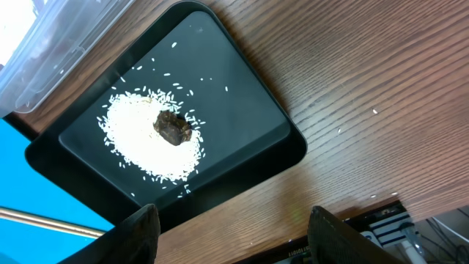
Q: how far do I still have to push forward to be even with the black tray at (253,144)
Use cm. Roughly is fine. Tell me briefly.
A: Something like 18 cm.
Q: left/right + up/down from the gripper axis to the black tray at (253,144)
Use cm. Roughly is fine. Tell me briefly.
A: The gripper should go 2 cm right and 6 cm down.
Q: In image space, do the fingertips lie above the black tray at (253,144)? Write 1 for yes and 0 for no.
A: 0.
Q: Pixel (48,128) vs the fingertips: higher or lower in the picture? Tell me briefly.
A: Pixel (48,128) is higher in the picture.
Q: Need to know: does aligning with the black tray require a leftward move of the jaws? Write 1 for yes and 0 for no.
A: 0
